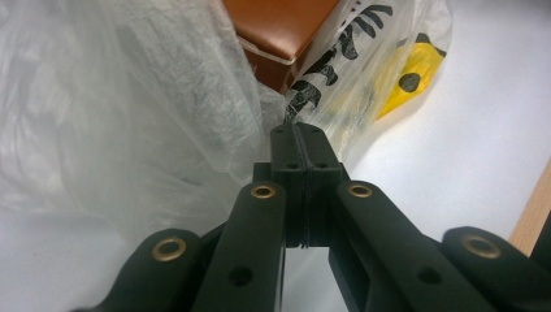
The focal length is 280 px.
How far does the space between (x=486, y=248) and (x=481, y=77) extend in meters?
0.188

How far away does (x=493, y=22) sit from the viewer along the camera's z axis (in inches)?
9.07

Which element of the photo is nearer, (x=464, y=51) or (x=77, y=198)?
(x=77, y=198)

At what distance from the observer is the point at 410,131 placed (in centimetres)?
15.9

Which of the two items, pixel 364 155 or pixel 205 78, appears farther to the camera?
pixel 364 155

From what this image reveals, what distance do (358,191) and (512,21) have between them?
27.2cm

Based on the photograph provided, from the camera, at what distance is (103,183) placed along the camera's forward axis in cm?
10.0

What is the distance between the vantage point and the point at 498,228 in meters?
0.144

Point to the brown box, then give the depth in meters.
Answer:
[280,30], 0.093 meters

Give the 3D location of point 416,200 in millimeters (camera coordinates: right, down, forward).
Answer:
(70, 22, 140)

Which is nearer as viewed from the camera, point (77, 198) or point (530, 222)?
point (77, 198)

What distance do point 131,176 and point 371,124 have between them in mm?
116

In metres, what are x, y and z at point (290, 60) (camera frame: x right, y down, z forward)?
(0.005, -0.031, 0.091)

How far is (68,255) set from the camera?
10.0 centimetres

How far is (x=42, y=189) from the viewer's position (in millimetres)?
104

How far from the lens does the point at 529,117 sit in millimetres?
188

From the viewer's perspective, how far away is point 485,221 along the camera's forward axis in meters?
0.144

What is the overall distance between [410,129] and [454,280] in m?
0.127
